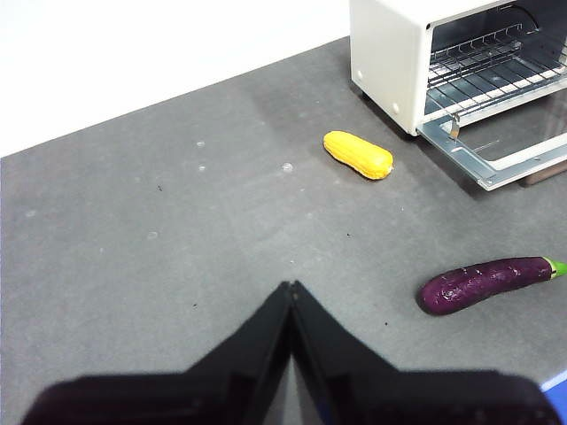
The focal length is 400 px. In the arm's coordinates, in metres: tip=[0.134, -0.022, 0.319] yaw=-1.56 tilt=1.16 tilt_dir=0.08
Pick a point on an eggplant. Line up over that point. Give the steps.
Eggplant: at (488, 283)
Going straight down, the gripper lands: below the image
Gap right in the image ≈ 0.169 m
Gap up in the image ≈ 0.183 m
Image right, in the arm's axes = (cos(yaw), sin(yaw)) = (cos(-1.56), sin(-1.56)) = (0.011, -1.000)
Image up, in the arm's axes = (-sin(yaw), cos(yaw)) = (1.000, 0.011)
Move = gap right · image right + gap up · image up = 0.169 · (0.011, -1.000) + 0.183 · (1.000, 0.011) = (0.185, -0.167) m
New position = tip + move = (0.134, -0.022) + (0.185, -0.167) = (0.319, -0.189) m
Distance to move = √(0.185² + (-0.167)²) = 0.249 m
Lined up before moving (within 0.02 m)? 0.249 ≥ 0.02, so no
